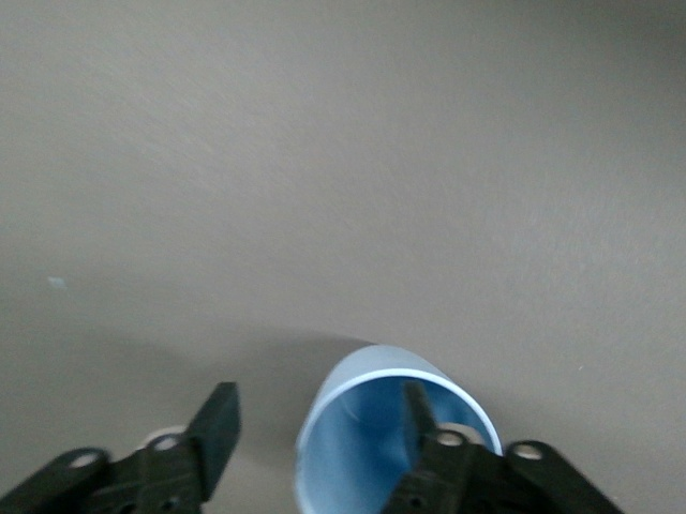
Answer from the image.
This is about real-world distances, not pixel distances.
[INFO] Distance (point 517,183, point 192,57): 221 mm
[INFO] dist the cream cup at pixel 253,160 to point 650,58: cream cup not visible
